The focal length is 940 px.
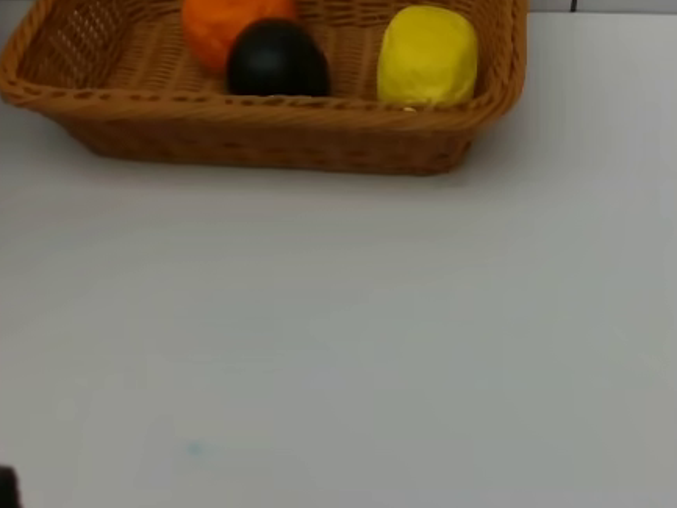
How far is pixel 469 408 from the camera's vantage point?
0.438 metres

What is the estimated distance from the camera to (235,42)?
1.746 ft

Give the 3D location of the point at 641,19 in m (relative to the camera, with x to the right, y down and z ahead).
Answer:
(0.208, -0.161, 0.648)

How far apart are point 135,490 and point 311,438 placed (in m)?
0.081

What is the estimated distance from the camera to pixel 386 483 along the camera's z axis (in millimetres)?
414

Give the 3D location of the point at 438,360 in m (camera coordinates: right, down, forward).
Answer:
(0.049, 0.052, 0.458)

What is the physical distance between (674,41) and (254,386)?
1.233 ft

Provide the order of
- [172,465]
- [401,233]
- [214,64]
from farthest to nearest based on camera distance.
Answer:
[214,64], [401,233], [172,465]

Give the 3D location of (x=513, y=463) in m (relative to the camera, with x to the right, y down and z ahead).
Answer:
(0.078, 0.093, 0.416)

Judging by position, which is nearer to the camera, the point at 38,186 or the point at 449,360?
the point at 449,360

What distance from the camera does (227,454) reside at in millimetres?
431

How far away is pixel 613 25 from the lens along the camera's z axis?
644 mm

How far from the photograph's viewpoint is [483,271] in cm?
49.7

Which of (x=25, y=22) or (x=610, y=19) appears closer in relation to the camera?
(x=25, y=22)

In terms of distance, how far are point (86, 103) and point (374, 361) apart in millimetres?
205

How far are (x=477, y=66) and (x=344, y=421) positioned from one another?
0.232 m

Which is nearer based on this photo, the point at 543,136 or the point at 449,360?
the point at 449,360

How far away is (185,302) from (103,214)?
0.089m

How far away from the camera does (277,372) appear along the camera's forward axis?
0.461m

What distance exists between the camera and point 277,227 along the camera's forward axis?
532 millimetres

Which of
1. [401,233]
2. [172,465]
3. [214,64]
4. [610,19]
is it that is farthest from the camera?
[610,19]

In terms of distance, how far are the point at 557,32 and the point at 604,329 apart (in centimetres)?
26.2

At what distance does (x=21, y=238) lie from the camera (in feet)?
1.775
